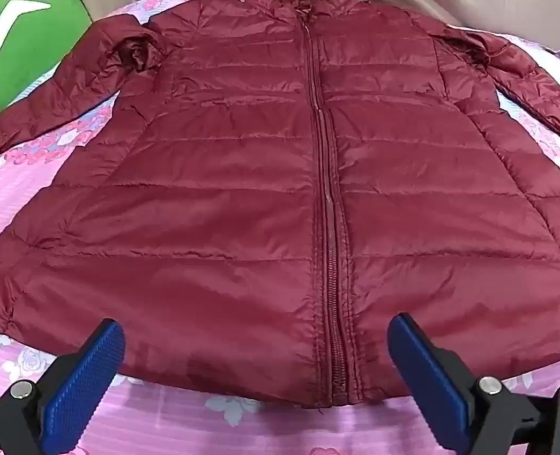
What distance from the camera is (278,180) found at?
0.800 feet

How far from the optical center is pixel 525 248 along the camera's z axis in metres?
0.192

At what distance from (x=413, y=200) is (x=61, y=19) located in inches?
27.71

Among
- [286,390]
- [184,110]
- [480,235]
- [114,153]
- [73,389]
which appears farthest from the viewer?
[184,110]

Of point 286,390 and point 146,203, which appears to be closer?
point 286,390

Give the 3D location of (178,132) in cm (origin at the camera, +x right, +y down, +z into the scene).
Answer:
(-9.6, -9.1, 29.5)

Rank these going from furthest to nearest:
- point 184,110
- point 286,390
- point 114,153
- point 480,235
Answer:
point 184,110 > point 114,153 > point 480,235 > point 286,390

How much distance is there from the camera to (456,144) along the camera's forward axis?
27.8 centimetres

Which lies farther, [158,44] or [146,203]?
[158,44]

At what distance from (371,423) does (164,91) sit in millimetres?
395

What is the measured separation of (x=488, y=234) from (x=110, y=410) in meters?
0.266

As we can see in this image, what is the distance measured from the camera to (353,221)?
0.212 metres

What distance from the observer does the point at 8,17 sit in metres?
0.384

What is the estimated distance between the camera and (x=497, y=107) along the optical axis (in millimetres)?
338

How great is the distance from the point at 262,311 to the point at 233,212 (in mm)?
77

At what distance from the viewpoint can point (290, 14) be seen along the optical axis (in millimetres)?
491

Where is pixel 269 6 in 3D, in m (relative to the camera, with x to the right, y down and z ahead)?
(-0.011, -0.397, 0.501)

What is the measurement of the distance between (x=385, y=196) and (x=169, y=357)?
0.176 metres

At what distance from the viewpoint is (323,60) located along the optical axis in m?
0.402

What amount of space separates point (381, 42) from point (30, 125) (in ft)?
1.748

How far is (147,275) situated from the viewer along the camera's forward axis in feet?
0.603

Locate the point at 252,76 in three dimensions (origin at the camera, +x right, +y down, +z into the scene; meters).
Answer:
(-0.032, -0.187, 0.379)

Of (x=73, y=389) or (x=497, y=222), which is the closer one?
(x=73, y=389)
